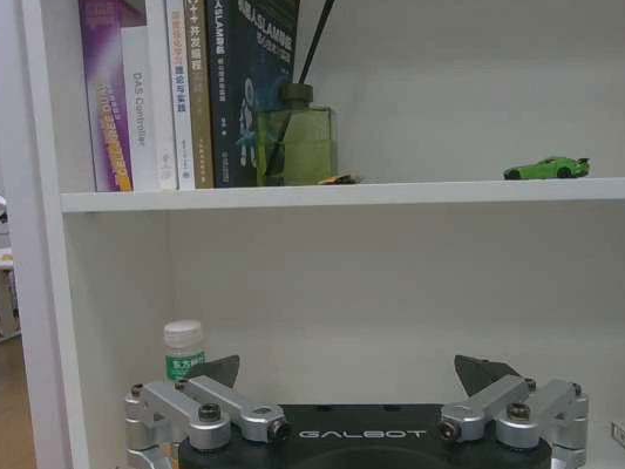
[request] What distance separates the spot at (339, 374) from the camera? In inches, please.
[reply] 26.6in.
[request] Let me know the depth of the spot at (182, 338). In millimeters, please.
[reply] 475mm.
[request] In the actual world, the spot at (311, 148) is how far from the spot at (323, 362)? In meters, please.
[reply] 0.325m.
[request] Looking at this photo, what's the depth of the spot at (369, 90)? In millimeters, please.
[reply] 637mm.
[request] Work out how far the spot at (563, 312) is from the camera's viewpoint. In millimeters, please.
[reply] 631mm.
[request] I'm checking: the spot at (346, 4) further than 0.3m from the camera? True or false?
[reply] True.
